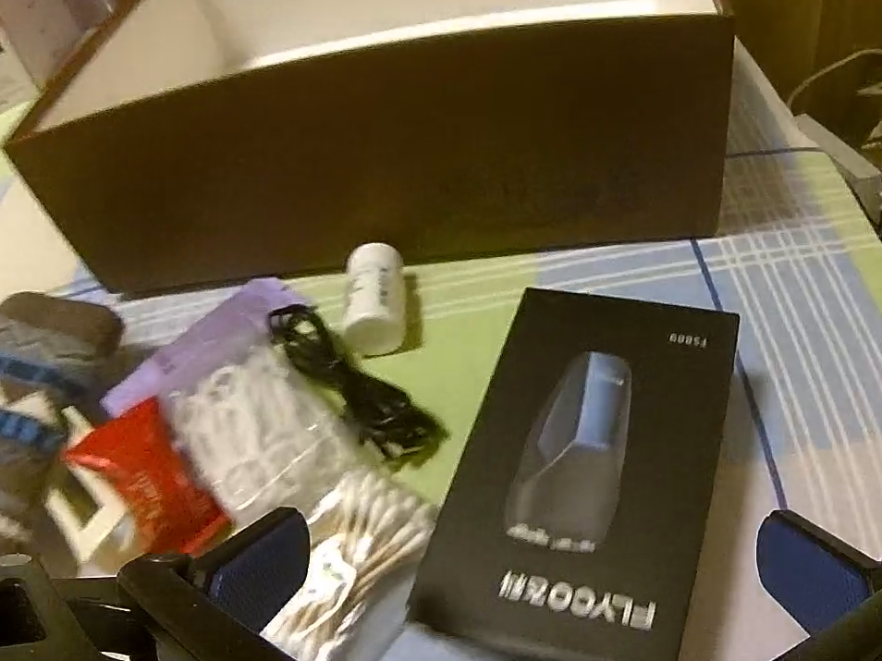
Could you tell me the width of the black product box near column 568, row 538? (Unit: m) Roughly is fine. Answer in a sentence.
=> The width of the black product box near column 568, row 538 is 0.08 m.
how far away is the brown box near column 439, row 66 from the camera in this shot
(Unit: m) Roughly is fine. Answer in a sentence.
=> The estimated depth of the brown box near column 439, row 66 from the camera is 0.24 m.
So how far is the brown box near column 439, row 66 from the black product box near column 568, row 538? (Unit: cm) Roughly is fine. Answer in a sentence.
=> A string stretched from the brown box near column 439, row 66 to the black product box near column 568, row 538 would measure 17 cm.
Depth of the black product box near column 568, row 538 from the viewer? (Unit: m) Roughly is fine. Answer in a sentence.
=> In camera coordinates, the black product box near column 568, row 538 has a depth of 0.19 m.
